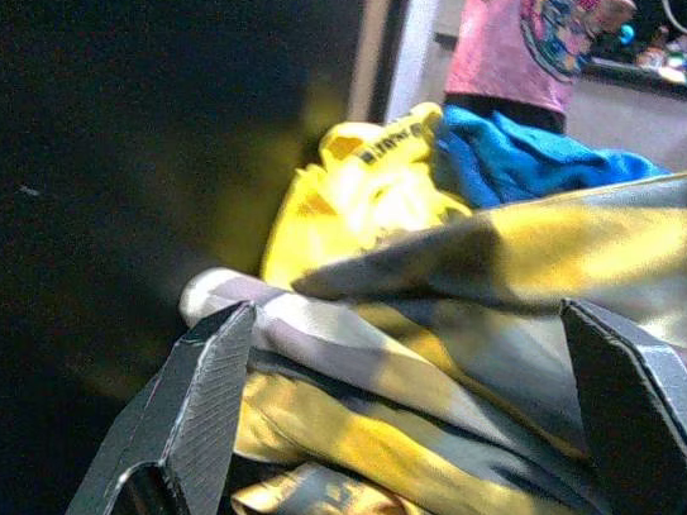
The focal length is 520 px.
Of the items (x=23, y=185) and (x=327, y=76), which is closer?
(x=23, y=185)

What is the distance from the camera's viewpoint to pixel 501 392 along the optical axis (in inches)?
7.95

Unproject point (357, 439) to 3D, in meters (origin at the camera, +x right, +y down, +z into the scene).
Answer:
(0.006, 0.077, 0.217)

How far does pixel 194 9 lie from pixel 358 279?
0.15 metres

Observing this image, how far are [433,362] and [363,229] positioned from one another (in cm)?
17.2

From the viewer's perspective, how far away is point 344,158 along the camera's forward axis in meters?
0.43

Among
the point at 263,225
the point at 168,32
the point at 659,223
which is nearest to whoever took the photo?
the point at 659,223

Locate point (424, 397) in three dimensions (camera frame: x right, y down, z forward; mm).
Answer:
(34, 60, 218)

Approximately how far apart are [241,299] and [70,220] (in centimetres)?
10.2

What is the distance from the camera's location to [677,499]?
70 mm

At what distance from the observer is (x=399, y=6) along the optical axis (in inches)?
40.25

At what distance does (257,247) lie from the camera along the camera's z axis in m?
0.36

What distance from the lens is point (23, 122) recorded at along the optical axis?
0.17 meters

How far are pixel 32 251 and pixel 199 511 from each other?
16.2 cm

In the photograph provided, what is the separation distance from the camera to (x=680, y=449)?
0.228 ft

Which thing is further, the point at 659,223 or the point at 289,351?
the point at 289,351

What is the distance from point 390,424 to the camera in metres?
0.22

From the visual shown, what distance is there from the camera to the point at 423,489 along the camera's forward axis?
203 mm

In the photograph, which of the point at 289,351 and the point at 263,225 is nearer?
the point at 289,351

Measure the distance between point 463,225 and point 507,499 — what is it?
0.354ft

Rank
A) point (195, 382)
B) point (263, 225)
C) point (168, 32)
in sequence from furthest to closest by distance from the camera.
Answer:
point (263, 225) → point (168, 32) → point (195, 382)

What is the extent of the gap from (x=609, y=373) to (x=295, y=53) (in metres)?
0.30

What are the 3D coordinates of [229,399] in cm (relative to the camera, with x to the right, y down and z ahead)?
(-2.1, 2.6, 9.3)
